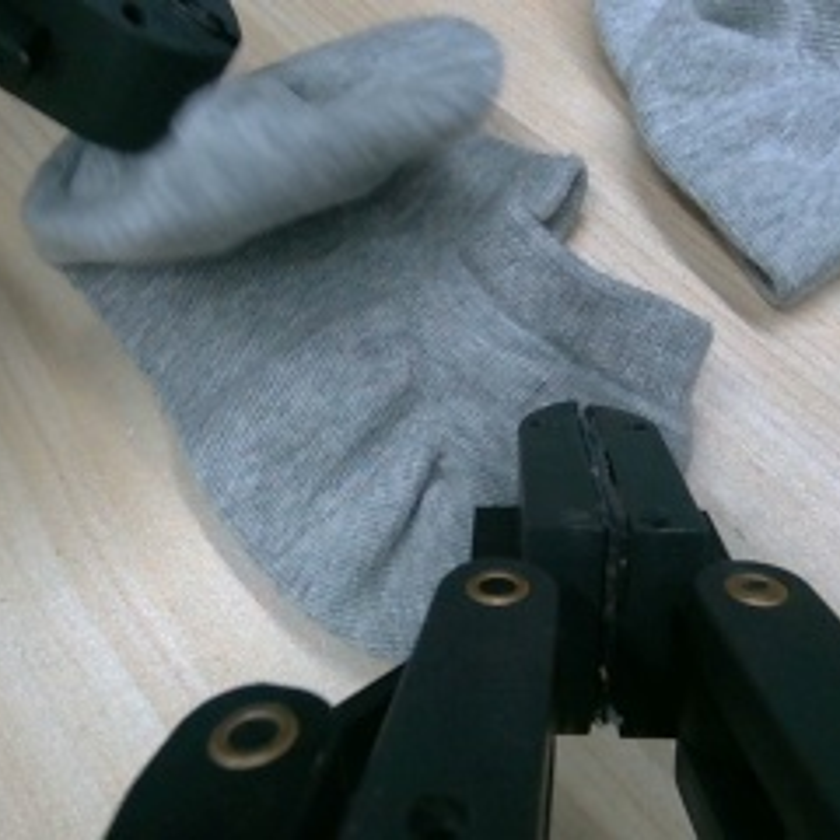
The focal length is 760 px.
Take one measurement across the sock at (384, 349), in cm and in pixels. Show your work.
True size ≈ 7.4 cm
Endpoints: (201, 478), (576, 215)
Apparent size = √((576 − 201)² + (478 − 215)²) = 458 px
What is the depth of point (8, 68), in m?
0.091
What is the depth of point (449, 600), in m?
0.065
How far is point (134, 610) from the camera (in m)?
0.114
